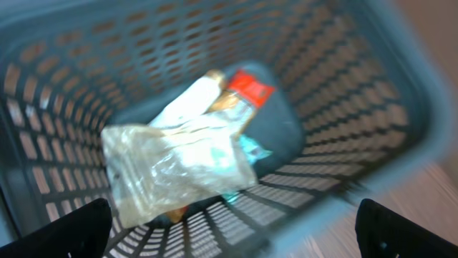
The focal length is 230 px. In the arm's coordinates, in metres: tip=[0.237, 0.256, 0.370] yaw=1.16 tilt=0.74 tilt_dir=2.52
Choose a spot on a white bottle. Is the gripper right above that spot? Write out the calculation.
White bottle: pixel (193, 102)
Where the gripper would land: (194, 196)
Offset right in the image ≈ -0.010 m
Offset up in the image ≈ 0.163 m
Image right, in the arm's axes = (cos(yaw), sin(yaw)) = (cos(1.16), sin(1.16)) = (0.399, 0.917)
Image up, in the arm's axes = (-sin(yaw), cos(yaw)) = (-0.917, 0.399)
Move = offset right · image right + offset up · image up = -0.010 · (0.399, 0.917) + 0.163 · (-0.917, 0.399) = (-0.153, 0.056) m
New position = tip + move = (0.237, 0.256) + (-0.153, 0.056) = (0.084, 0.312) m
Distance to move = √((-0.153)² + 0.056²) = 0.163 m
Lined up (within 0.02 m)? 0.163 ≥ 0.02, so no
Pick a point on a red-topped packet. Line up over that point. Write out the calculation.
Red-topped packet: pixel (245, 95)
Where the gripper would land: (194, 196)
Offset right in the image ≈ 0.087 m
Offset up in the image ≈ 0.183 m
Image right, in the arm's axes = (cos(yaw), sin(yaw)) = (cos(1.16), sin(1.16)) = (0.399, 0.917)
Image up, in the arm's axes = (-sin(yaw), cos(yaw)) = (-0.917, 0.399)
Move = offset right · image right + offset up · image up = 0.087 · (0.399, 0.917) + 0.183 · (-0.917, 0.399) = (-0.133, 0.153) m
New position = tip + move = (0.237, 0.256) + (-0.133, 0.153) = (0.104, 0.409) m
Distance to move = √((-0.133)² + 0.153²) = 0.203 m
Lined up before the move (within 0.02 m)? 0.203 ≥ 0.02, so no
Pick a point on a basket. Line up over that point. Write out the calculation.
Basket: pixel (104, 57)
Where the gripper would land: (194, 196)
Offset right in the image ≈ -0.128 m
Offset up in the image ≈ 0.171 m
Image right, in the arm's axes = (cos(yaw), sin(yaw)) = (cos(1.16), sin(1.16)) = (0.399, 0.917)
Image up, in the arm's axes = (-sin(yaw), cos(yaw)) = (-0.917, 0.399)
Move = offset right · image right + offset up · image up = -0.128 · (0.399, 0.917) + 0.171 · (-0.917, 0.399) = (-0.208, -0.049) m
New position = tip + move = (0.237, 0.256) + (-0.208, -0.049) = (0.029, 0.207) m
Distance to move = √((-0.208)² + (-0.049)²) = 0.214 m
Lined up before the move (within 0.02 m)? 0.214 ≥ 0.02, so no
